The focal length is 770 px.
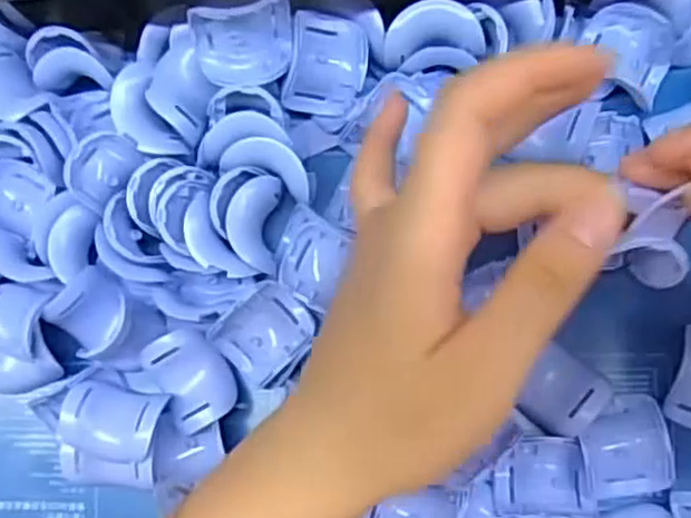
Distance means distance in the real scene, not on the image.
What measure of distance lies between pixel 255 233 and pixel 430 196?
0.384 ft

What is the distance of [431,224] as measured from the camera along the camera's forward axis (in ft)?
0.658

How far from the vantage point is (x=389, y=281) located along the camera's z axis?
0.674 feet

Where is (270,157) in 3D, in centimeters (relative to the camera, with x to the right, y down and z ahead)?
(-2.9, -3.8, 29.8)

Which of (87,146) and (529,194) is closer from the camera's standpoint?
(529,194)

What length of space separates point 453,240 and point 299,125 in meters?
0.138

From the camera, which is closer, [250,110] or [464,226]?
[464,226]

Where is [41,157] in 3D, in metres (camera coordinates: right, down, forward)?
(-0.121, -0.040, 0.305)

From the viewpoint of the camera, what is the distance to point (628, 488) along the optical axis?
288 millimetres

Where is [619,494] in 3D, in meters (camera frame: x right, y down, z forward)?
(0.103, 0.089, 0.288)

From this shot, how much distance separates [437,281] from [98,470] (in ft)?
0.564

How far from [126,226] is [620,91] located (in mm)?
199

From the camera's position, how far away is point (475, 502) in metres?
0.290

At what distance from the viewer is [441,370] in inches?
7.86

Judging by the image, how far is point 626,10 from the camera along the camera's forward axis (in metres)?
0.306

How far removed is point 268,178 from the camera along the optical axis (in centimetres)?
30.1

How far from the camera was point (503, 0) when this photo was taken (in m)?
0.302

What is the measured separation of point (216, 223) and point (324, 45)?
82mm

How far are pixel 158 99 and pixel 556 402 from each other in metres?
0.190

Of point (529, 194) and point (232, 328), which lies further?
point (232, 328)

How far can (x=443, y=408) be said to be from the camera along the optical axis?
19.9cm

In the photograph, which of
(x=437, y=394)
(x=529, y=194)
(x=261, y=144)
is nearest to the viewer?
(x=437, y=394)

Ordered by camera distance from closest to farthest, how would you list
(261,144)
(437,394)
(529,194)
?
(437,394)
(529,194)
(261,144)
